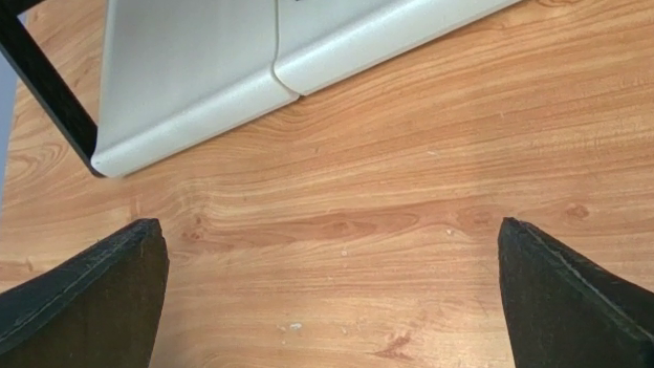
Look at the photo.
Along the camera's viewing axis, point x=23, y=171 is 74.7 cm out.
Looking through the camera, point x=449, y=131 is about 32.7 cm away.
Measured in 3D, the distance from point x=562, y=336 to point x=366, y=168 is 26.2 cm.
